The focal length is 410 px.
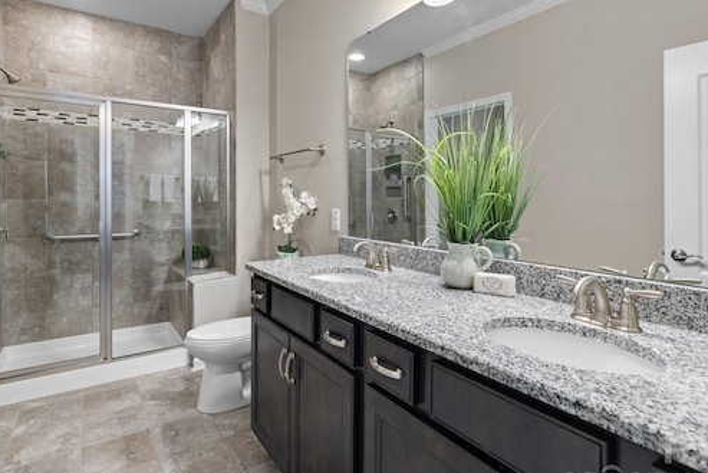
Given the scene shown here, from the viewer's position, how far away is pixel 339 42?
2.23 m

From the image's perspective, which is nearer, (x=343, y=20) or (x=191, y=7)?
(x=343, y=20)

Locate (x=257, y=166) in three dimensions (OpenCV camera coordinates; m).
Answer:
(-0.73, -0.54, 3.07)

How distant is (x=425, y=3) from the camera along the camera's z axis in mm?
1674

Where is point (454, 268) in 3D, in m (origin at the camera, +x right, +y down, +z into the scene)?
(0.34, 0.10, 1.36)

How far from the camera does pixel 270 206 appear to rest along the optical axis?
310cm

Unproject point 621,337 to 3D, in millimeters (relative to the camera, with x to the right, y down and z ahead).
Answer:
(593, 221, 914)

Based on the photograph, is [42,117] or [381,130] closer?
[381,130]

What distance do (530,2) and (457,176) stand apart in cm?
61

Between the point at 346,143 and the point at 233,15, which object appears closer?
the point at 346,143

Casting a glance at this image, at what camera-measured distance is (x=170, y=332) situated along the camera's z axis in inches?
126

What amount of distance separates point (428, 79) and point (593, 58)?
2.15 feet

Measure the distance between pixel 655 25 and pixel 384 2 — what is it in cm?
126

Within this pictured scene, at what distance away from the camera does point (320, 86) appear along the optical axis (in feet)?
7.92

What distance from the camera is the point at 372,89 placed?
200 cm

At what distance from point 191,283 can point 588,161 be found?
256 cm

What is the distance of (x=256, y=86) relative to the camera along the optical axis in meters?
3.01

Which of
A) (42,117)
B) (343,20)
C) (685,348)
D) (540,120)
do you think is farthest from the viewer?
(42,117)

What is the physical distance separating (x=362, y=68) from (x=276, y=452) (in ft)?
5.93

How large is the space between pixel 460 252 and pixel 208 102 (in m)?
2.94

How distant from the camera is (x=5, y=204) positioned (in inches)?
105

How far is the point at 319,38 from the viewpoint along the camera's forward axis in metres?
2.41

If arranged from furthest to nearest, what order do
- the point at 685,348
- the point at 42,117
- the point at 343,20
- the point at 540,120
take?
1. the point at 42,117
2. the point at 343,20
3. the point at 540,120
4. the point at 685,348
